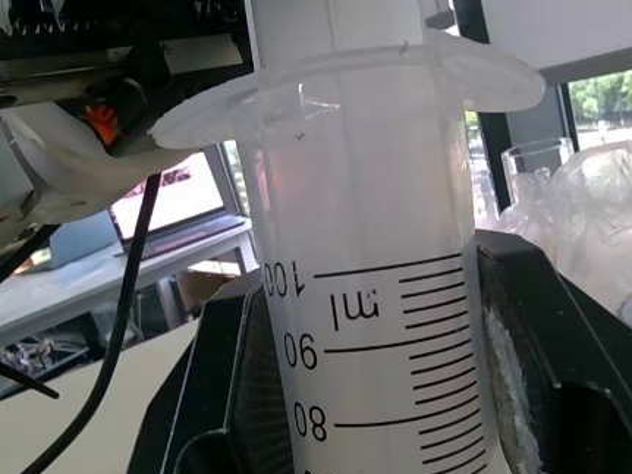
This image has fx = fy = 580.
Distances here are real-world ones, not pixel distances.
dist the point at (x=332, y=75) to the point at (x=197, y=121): 0.022 m
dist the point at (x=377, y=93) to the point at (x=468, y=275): 0.028 m
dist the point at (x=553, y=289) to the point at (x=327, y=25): 0.047 m
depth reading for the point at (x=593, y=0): 0.803 m
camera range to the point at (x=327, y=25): 0.082 m
